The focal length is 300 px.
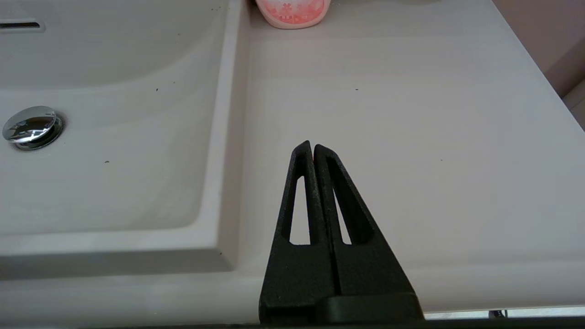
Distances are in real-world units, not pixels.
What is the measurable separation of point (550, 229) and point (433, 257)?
0.364 ft

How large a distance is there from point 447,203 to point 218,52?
28.5 centimetres

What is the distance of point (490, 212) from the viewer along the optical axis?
0.268m

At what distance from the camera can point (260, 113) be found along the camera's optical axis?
34.1 centimetres

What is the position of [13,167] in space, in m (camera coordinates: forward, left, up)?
(0.373, 0.363, -0.001)

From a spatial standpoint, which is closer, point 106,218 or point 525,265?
point 525,265

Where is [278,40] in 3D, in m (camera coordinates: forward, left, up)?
(0.402, 0.022, 0.173)

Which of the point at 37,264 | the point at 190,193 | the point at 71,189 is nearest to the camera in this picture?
the point at 37,264

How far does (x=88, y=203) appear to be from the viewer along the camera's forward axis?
33.8 centimetres

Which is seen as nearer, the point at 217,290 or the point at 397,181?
the point at 217,290

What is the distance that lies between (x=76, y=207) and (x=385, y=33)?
1.476 ft

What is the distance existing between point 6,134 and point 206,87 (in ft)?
0.928

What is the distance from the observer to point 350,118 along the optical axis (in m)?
0.332

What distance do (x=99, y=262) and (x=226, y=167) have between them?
0.411ft

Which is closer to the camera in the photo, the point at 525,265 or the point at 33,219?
the point at 525,265

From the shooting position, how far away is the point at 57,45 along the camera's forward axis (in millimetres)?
401

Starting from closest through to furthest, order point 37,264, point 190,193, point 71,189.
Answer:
point 37,264, point 190,193, point 71,189

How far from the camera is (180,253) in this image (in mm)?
221

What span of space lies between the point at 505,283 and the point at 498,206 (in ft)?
0.230

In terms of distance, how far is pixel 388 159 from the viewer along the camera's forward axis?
0.991 feet

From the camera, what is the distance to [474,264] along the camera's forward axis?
0.805 ft

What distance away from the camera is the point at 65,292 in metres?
0.251

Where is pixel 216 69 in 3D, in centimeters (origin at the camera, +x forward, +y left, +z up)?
(31.3, 8.3, 10.4)
